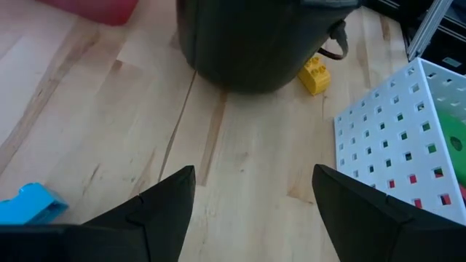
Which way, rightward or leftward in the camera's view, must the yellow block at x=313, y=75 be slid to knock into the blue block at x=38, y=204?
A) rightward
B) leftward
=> B)
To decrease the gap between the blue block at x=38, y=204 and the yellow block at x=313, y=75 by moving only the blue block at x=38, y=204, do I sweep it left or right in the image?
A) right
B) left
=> A)
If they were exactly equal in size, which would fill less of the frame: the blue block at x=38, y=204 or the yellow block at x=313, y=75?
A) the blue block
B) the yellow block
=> B)
